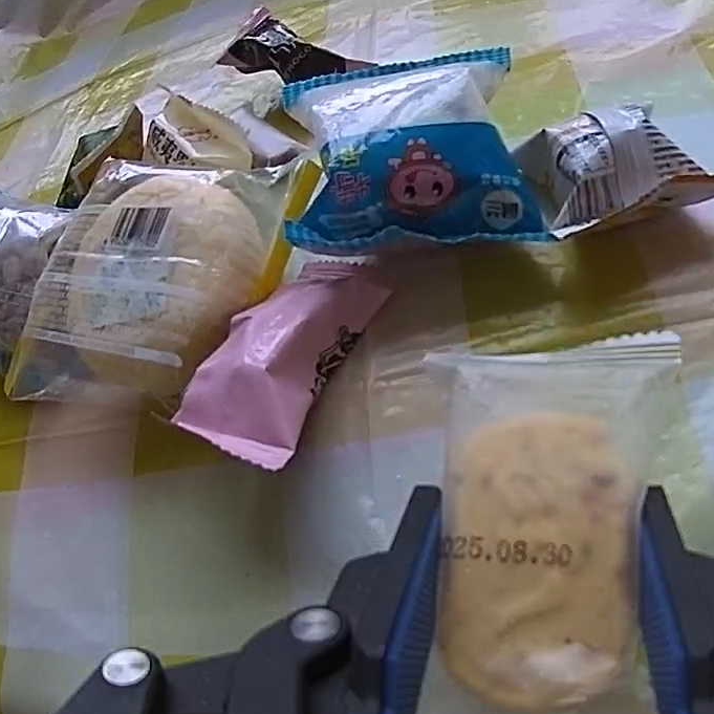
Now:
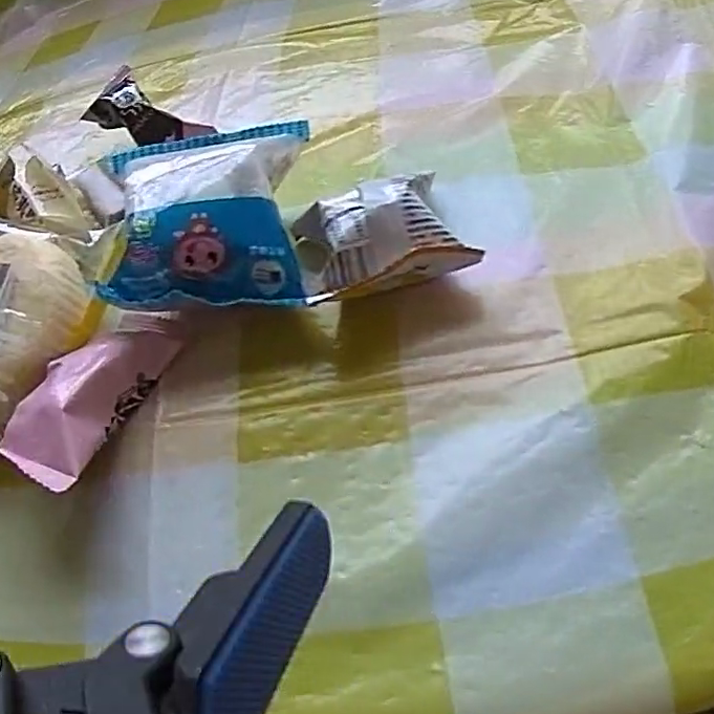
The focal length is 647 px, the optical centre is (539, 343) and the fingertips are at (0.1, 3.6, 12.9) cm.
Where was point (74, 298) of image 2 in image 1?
[254, 243]
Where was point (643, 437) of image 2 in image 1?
out of view
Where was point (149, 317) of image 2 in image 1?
[342, 263]
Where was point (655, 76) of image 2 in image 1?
out of view
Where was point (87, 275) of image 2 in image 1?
[265, 217]
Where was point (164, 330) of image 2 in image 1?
[365, 277]
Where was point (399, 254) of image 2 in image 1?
[652, 182]
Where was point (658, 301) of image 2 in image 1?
out of view
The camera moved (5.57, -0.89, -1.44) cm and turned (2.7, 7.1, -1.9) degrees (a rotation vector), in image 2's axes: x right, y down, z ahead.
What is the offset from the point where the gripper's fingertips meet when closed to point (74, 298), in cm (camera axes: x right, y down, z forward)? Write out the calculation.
Same point in image 1: (254, 243)
Lens distortion: too large to triangulate
Depth ~ 17.8 cm
Right of the camera ~ -15.8 cm
Down from the camera ~ -1.5 cm
From the fingertips = (right, down, depth) - fingertips = (-15.8, -1.5, 17.8) - (0.1, 3.6, 12.9) = (-15.9, -5.1, 4.9) cm
Between the fingers? no
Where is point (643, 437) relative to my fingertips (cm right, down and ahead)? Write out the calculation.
Same point in image 1: out of view, so can't triangulate
Depth ~ 19.4 cm
Right of the camera = (x - centre x) * depth / focal length = (643 - 539) * 19.4 / 647 = 3.1 cm
Down from the camera = (y - centre y) * depth / focal length = (437 - 343) * 19.4 / 647 = 2.8 cm
From the fingertips = (right, down, depth) - fingertips = (3.1, 2.8, 19.4) - (0.1, 3.6, 12.9) = (3.0, -0.8, 6.5) cm
Between the fingers? no
